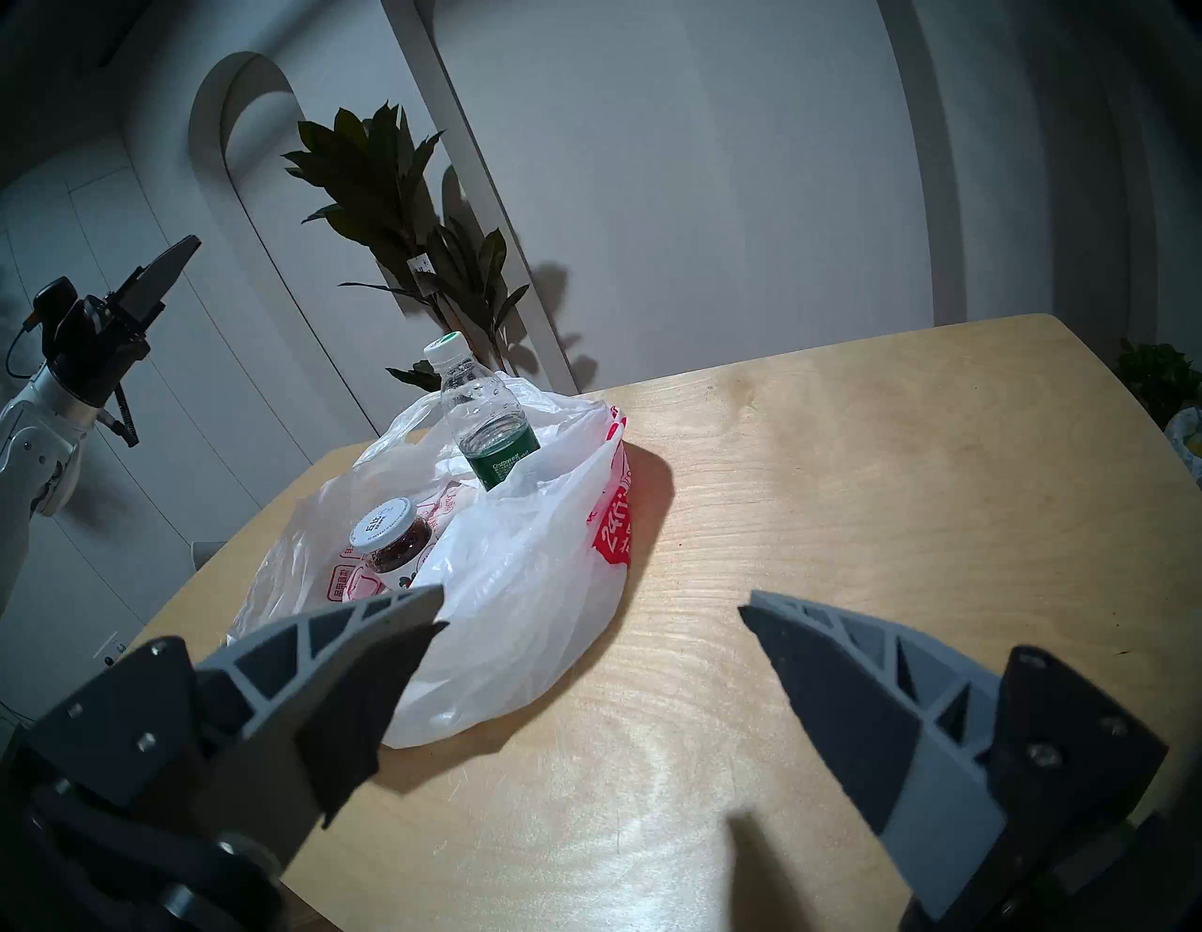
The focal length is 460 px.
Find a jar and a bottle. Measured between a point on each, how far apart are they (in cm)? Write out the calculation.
Jar: at (394, 535), depth ≈ 35.5 cm
Bottle: at (486, 419), depth ≈ 35.5 cm
Difference in the image plane ≈ 11.8 cm
Depth difference = 35.5 − 35.5 = 0.0 cm
Total distance = √(difference in the image plane² + depth difference²) = √(11.8² + 0.0²) = 11.8 cm
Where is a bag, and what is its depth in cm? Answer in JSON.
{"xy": [532, 561], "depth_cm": 27.9}
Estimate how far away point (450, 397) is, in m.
0.345
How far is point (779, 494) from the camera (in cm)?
34.1
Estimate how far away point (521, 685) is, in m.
0.268
